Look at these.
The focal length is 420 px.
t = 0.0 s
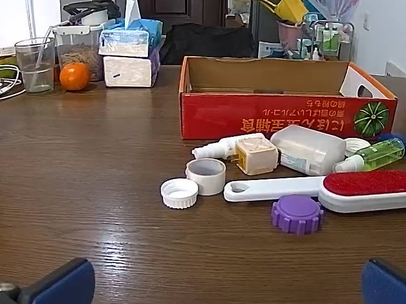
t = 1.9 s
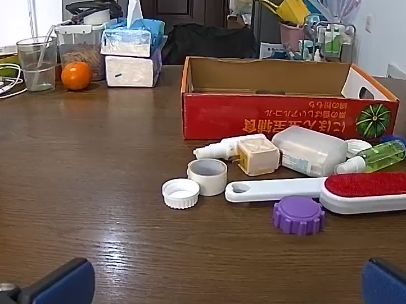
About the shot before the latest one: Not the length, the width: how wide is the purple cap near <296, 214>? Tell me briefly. 2.1 inches or so.
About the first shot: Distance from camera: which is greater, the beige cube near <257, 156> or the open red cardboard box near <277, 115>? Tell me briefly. The open red cardboard box is the farther one.
